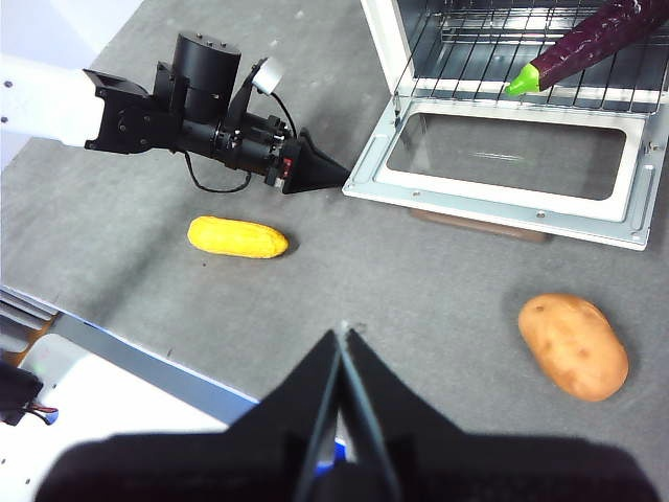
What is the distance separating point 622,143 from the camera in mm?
483

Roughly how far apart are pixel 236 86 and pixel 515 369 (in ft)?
1.92

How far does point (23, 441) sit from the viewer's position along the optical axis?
535mm

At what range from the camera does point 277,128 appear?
0.49 m

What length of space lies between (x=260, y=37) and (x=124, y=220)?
0.38 m

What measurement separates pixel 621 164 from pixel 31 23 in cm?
119.7

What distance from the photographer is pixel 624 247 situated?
17.28 inches

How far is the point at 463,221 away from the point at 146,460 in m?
0.48

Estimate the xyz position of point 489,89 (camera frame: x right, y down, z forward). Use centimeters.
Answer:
(16.2, -17.7, 52.2)

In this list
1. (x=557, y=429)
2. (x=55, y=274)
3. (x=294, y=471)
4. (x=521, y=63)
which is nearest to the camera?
(x=294, y=471)

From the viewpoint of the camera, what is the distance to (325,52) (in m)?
0.72

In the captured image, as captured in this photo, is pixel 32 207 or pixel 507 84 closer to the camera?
pixel 507 84

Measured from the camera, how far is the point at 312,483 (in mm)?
80

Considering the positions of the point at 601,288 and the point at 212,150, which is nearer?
the point at 601,288

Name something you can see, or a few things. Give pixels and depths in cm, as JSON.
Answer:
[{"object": "eggplant", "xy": [596, 41], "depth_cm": 42.6}, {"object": "oven door", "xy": [511, 168], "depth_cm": 51.7}, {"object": "brown potato", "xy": [574, 344], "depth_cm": 35.6}]

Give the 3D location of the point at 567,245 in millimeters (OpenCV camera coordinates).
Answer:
(216, -4, 456)

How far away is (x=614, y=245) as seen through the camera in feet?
1.32

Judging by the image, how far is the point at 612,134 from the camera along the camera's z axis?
499 mm
